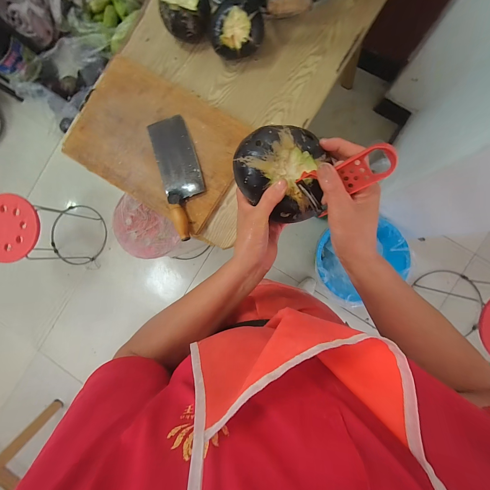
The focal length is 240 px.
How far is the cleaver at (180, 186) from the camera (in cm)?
61.8
